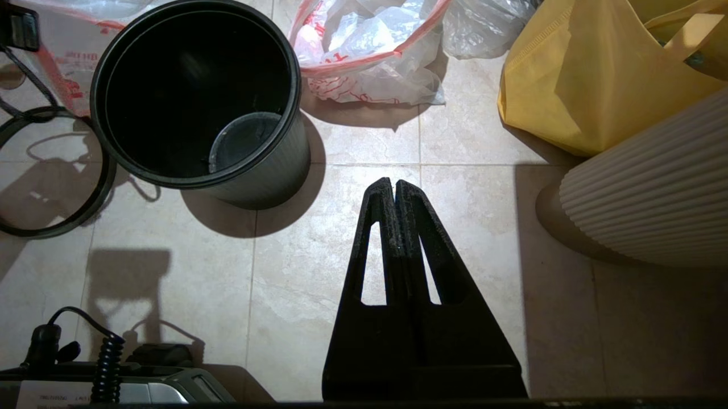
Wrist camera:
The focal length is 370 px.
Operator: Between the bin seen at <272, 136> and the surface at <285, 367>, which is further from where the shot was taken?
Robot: My answer is the surface at <285, 367>.
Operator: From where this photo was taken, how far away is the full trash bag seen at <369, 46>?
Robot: Approximately 512 millimetres.
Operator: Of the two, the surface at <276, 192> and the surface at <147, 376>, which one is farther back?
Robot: The surface at <276, 192>.
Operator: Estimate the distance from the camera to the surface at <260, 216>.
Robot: About 687 millimetres from the camera.
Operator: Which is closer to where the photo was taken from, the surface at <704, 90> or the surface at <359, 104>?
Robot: The surface at <704, 90> is closest.
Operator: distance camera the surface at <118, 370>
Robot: The camera is 385 millimetres from the surface at <118, 370>.
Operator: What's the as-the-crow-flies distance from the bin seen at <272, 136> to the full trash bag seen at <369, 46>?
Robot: Straight line: 199 millimetres.
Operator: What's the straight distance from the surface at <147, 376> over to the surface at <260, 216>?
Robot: I'd say 331 millimetres.
